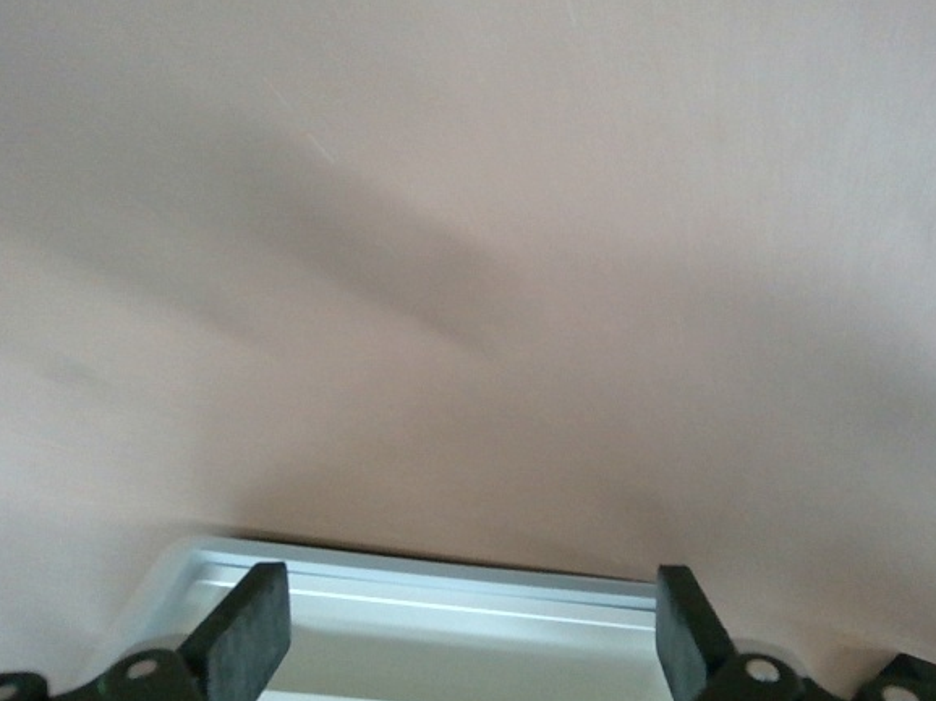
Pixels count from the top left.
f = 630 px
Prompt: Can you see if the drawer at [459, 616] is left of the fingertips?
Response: yes

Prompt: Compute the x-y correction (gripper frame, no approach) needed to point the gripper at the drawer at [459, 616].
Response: left 18 millimeters, down 86 millimeters

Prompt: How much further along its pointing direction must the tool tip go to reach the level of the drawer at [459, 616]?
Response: 159 millimeters

